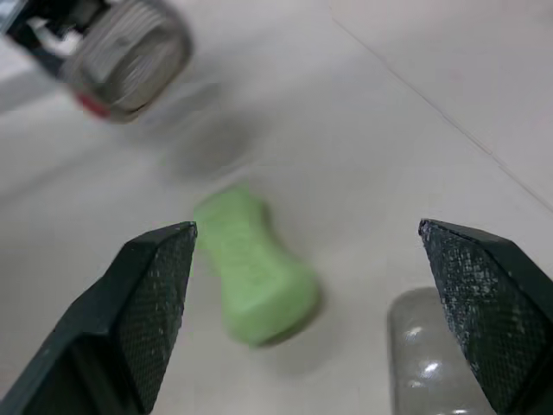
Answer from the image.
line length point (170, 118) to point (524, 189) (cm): 22.9
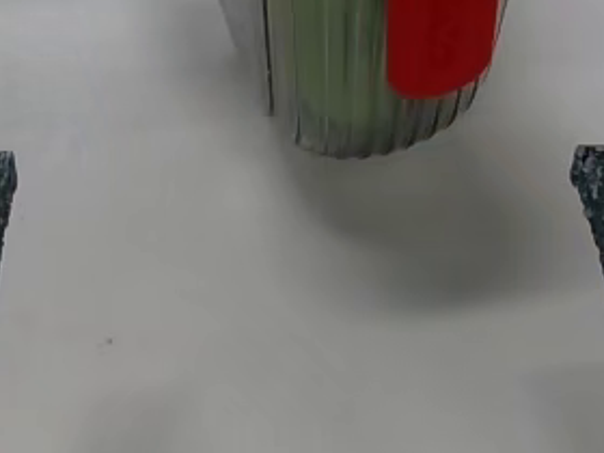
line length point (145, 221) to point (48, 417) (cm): 4.0
